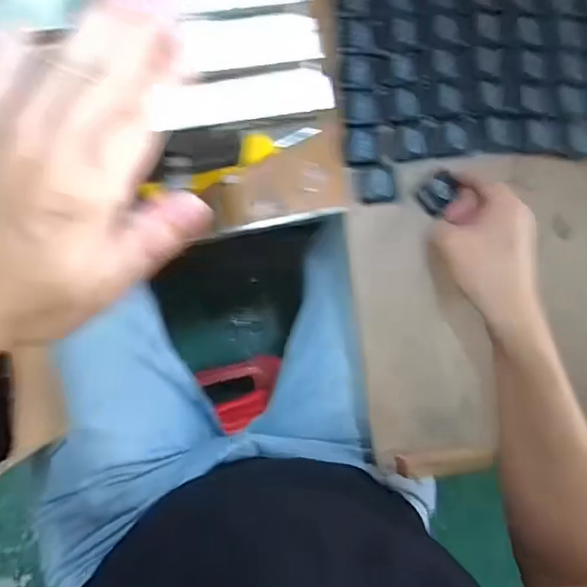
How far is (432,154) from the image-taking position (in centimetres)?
52.6

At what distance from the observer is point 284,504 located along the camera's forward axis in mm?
357

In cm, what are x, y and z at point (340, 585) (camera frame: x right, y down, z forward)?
(2.5, 15.5, 27.1)

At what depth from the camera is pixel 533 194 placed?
0.529 metres

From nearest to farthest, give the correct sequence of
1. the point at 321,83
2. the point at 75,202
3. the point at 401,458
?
1. the point at 75,202
2. the point at 321,83
3. the point at 401,458

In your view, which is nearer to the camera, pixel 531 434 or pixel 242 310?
pixel 531 434

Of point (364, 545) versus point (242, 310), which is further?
point (242, 310)

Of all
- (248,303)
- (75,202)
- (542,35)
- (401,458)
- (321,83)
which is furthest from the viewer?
(248,303)

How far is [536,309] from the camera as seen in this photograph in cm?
42.6

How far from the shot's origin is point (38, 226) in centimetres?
22.3

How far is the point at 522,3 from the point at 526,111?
0.390ft

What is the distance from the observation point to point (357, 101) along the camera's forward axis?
0.518m

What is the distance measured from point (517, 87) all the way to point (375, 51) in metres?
0.156

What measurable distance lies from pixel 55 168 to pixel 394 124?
379 mm

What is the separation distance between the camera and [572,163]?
0.522 m

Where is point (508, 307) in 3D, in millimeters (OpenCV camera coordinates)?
(183, 12, 434)

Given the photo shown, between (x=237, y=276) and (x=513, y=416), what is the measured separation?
89.9cm

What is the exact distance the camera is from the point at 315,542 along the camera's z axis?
1.010 feet

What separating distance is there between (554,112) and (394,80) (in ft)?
0.579

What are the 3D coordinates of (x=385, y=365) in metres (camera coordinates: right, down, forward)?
(0.090, 0.070, 0.498)

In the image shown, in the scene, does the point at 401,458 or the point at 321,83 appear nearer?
the point at 321,83

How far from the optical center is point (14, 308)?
0.769ft

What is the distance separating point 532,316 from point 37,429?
398 mm
